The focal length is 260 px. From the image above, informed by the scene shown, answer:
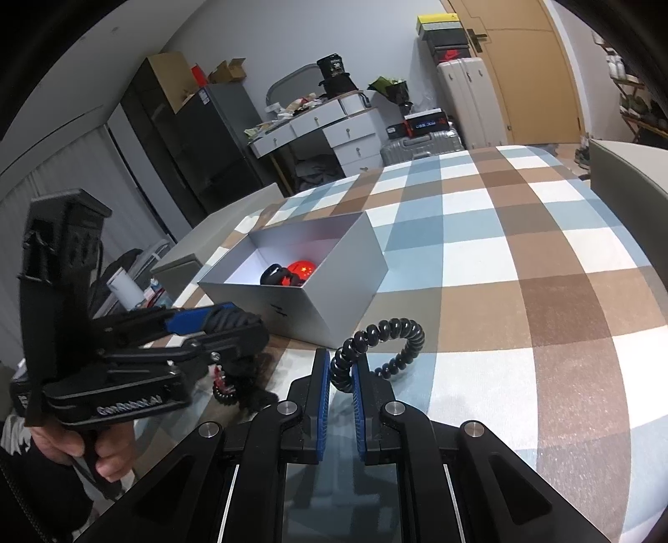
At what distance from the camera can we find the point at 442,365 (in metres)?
0.147

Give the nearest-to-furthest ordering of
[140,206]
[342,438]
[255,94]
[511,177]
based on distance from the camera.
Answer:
[342,438] < [511,177] < [255,94] < [140,206]

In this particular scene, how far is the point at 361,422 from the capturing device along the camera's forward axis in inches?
2.93

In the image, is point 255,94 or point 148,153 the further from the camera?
point 148,153

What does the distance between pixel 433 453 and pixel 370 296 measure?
166 mm

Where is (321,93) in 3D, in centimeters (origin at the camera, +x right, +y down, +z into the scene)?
(-15.8, -153.7, 157.6)

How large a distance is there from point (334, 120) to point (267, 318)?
165.6 cm

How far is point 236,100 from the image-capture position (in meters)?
1.643

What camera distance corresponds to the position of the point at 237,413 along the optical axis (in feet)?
0.592

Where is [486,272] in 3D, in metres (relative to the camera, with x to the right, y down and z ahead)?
(0.118, -0.015, 0.186)

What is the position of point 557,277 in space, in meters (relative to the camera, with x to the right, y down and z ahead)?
(0.165, -0.009, 0.146)

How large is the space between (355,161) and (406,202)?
149.7 centimetres

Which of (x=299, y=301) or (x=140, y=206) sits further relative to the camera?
(x=140, y=206)

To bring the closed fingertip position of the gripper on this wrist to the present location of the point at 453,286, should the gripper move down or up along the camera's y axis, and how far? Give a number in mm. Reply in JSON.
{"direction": "up", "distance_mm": 40}

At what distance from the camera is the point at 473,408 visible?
11.7 cm

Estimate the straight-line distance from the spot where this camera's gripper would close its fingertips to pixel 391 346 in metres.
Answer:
0.058

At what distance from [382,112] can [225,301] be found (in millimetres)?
1994

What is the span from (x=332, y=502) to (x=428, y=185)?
1.320ft

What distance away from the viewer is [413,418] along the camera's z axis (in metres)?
0.072

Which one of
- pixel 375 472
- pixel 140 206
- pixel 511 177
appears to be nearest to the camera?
pixel 375 472

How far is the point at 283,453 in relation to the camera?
0.064m

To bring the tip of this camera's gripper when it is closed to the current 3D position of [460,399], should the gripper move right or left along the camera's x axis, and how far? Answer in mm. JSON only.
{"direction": "right", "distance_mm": 66}

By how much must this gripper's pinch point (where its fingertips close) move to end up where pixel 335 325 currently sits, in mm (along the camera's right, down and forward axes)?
(-5, -11, 53)

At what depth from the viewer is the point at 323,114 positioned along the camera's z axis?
140.7 centimetres

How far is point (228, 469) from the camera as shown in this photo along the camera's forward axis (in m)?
0.059

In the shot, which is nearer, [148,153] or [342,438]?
[342,438]

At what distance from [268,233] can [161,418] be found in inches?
9.95
